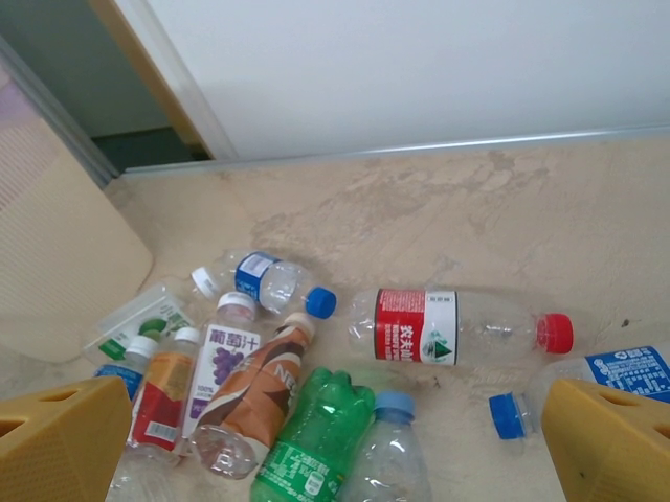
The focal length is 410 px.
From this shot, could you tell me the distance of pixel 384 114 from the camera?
66.1 centimetres

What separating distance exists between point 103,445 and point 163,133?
11.002 feet

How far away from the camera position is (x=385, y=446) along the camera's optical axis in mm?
302

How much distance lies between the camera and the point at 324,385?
0.33m

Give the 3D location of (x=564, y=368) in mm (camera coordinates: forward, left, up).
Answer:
(286, -162, -84)

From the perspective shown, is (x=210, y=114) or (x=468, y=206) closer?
(x=468, y=206)

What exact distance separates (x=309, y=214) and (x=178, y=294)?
202 mm

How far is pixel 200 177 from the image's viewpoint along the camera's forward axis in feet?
2.48

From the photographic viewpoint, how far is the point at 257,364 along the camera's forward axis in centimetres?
33.6

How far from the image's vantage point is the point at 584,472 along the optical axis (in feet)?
0.26

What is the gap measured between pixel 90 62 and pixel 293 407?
3.16 m

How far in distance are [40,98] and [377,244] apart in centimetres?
73.5

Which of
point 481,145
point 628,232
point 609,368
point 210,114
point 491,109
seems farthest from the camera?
point 210,114

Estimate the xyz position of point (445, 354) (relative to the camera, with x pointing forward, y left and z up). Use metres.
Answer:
(0.326, -0.090, -0.084)

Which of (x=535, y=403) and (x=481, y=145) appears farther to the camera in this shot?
(x=481, y=145)

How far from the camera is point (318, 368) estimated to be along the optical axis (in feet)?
1.15

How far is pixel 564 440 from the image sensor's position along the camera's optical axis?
86 mm

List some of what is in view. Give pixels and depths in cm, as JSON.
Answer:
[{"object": "red-labelled bottle", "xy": [450, 327], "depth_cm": 32.1}, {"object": "green bottle", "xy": [315, 429], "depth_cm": 30.7}]
